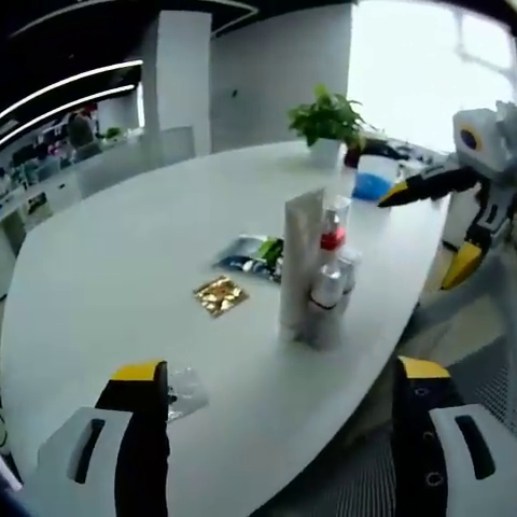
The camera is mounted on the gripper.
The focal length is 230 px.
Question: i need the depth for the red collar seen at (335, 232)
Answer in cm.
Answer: The z-distance from the camera to the red collar seen at (335, 232) is 23.1 cm.

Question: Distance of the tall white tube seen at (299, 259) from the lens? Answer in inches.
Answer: The tall white tube seen at (299, 259) lies at roughly 7.6 in from the camera.

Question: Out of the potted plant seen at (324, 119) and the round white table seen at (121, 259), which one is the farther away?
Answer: Looking at the potted plant seen at (324, 119) and the round white table seen at (121, 259), the one further back is the potted plant.

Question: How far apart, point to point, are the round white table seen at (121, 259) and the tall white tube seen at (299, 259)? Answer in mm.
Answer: The segment joining the round white table seen at (121, 259) and the tall white tube seen at (299, 259) has a length of 401 mm.

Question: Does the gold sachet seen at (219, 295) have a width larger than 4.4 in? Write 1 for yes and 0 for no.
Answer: 0

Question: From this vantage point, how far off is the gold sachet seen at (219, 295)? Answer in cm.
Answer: The z-distance from the camera to the gold sachet seen at (219, 295) is 33.9 cm.

